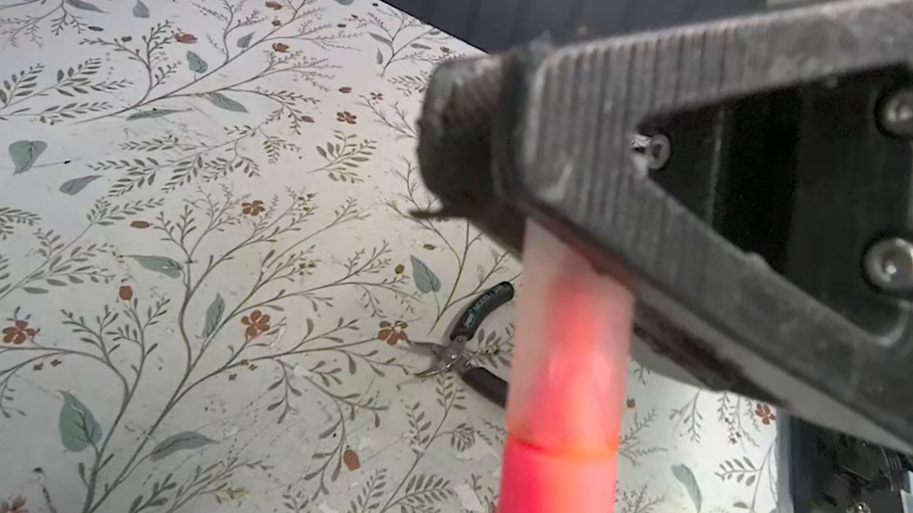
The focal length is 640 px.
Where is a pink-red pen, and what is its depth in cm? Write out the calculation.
Pixel: (552, 502)
Edges: (499, 492), (617, 502)
Size in the image = √((617 − 499)² + (502 − 492)²) = 118 px
True size ≈ 1.3 cm
Distance = focal length × true size / size in the image = 640 × 1.3 / 118 = 7.1 cm
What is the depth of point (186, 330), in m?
0.336
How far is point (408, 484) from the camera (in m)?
0.315
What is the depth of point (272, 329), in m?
0.354
